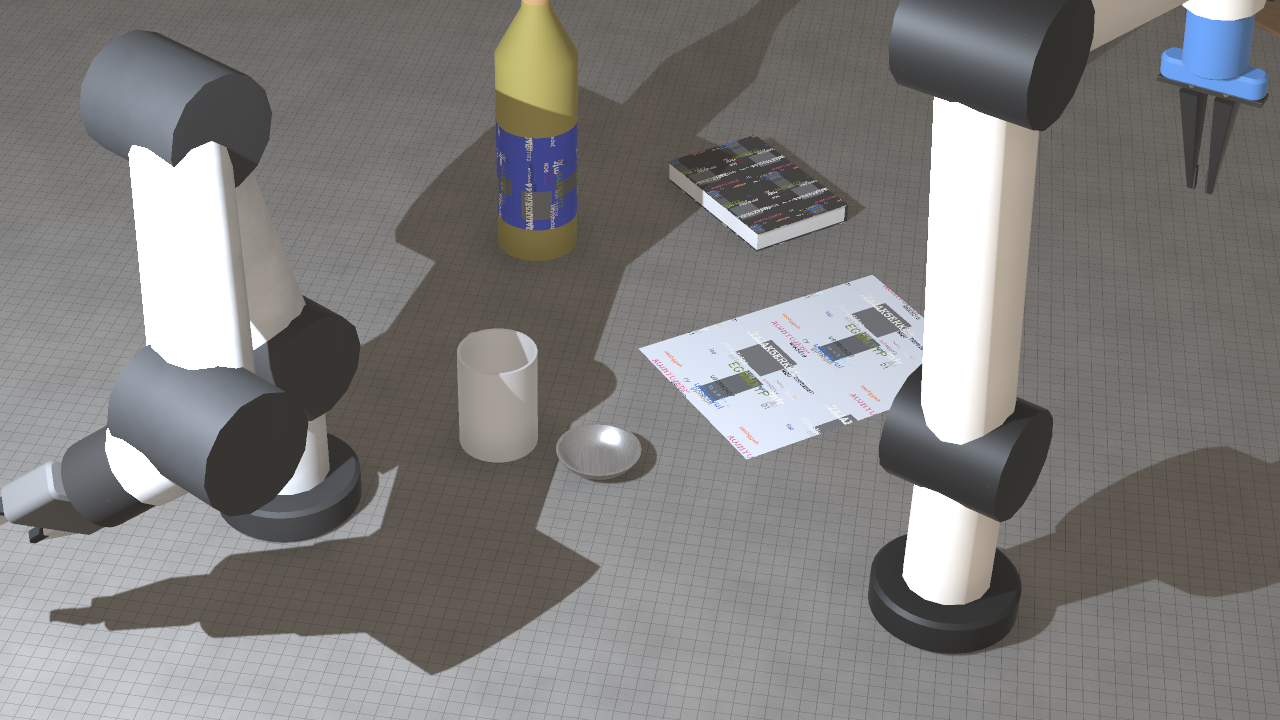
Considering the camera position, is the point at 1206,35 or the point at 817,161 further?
the point at 817,161

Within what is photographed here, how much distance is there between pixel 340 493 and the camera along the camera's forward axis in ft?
6.249

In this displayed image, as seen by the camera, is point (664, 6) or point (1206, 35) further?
point (664, 6)

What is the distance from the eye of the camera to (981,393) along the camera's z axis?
165.5cm

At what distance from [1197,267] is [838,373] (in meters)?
0.468

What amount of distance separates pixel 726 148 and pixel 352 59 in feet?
1.747

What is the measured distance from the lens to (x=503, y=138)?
7.282 ft

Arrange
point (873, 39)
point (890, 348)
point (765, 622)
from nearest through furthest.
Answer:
1. point (765, 622)
2. point (890, 348)
3. point (873, 39)

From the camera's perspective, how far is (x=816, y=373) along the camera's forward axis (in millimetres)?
2132

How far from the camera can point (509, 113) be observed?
86.37 inches

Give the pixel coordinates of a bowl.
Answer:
(598, 450)

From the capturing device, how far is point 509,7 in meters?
2.795

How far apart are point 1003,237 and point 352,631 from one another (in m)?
0.667

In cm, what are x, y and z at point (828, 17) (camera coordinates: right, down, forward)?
(25.3, -46.0, 279.3)

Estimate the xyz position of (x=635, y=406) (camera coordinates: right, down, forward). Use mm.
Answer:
(-4, 47, 2080)

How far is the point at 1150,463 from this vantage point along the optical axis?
2.025 m

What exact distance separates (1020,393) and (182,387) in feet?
3.045

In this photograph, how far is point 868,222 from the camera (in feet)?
7.785
